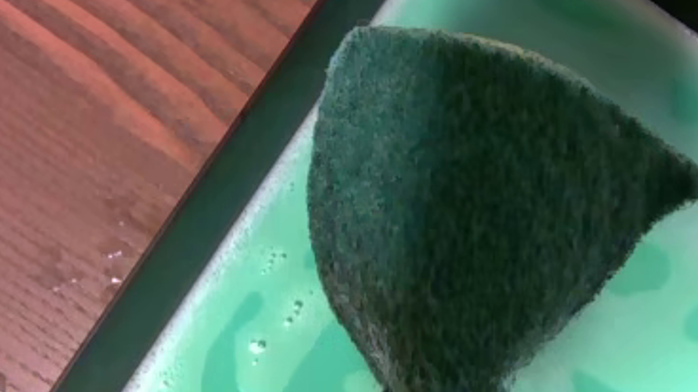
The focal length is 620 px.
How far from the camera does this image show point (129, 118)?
0.617 feet

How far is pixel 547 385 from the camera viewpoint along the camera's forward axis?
0.593 feet

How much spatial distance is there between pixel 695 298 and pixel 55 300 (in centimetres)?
19.1

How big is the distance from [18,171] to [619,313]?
0.181m

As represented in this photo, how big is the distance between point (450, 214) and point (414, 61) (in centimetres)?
2.3

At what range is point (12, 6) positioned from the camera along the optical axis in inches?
7.49

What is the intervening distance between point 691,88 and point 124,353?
189mm

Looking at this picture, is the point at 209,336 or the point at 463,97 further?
the point at 209,336

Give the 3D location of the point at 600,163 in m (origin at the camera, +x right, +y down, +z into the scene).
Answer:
(0.035, -0.005, 0.083)

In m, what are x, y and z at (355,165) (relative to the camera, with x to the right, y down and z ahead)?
(0.001, -0.004, 0.089)

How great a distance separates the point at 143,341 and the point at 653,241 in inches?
6.11

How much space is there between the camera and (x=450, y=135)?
84mm

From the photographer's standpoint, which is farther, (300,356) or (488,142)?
(300,356)

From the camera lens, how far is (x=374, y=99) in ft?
0.295

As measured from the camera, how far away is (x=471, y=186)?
0.269 ft

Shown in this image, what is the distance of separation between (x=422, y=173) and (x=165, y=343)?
123 millimetres

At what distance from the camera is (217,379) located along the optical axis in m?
0.180

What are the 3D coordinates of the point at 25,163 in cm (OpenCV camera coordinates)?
(-9.0, -0.9, 18.7)

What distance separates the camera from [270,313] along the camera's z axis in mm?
182

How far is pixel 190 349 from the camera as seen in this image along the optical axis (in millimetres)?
181

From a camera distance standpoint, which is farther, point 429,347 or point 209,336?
point 209,336
